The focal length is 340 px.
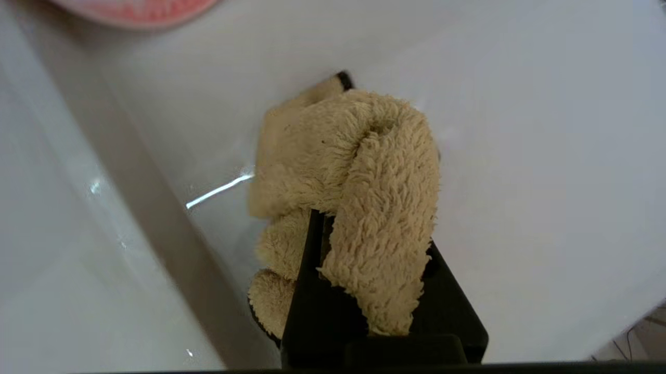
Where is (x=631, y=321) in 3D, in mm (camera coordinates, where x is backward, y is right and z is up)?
(-250, 224, -100)

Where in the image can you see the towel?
(353, 172)

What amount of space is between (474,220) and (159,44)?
0.242 metres

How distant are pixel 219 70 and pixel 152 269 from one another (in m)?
0.130

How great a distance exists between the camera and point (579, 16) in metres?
0.248

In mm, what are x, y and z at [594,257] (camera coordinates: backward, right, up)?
(-249, 195, -52)

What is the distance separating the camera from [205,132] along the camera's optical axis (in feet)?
0.708

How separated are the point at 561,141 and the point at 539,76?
0.167 feet

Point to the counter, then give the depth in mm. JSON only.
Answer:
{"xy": [520, 156], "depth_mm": 243}

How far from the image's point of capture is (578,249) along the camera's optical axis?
0.811ft

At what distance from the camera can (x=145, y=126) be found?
21.1cm

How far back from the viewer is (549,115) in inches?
9.66

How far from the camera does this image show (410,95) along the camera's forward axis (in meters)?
0.232

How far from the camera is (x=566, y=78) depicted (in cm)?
24.7

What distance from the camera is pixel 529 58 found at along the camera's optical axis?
24.3cm

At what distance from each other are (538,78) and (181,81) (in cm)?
25.1
